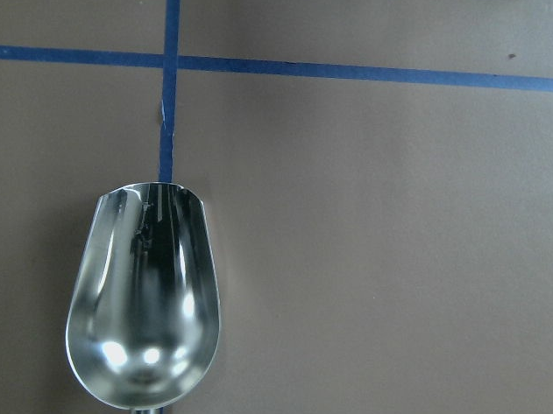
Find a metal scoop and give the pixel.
(145, 296)
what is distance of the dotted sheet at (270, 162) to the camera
not in frame
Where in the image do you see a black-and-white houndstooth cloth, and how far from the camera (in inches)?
not visible
